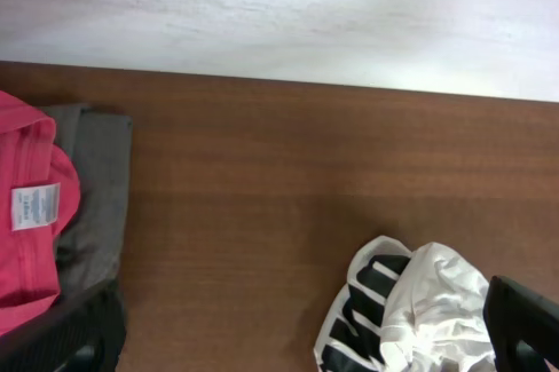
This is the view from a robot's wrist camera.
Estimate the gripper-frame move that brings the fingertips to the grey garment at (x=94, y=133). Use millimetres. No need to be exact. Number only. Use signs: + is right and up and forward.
[-222, -66, 289]
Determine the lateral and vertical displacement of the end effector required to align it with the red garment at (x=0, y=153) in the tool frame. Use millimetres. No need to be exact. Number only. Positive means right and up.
[-257, -54]
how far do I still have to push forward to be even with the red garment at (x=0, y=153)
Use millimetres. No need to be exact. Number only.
210
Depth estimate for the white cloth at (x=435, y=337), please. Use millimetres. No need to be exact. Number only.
327
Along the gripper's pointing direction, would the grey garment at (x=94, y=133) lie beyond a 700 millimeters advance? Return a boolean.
false
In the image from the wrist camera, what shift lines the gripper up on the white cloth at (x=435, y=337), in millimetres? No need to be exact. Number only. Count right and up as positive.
[113, -207]
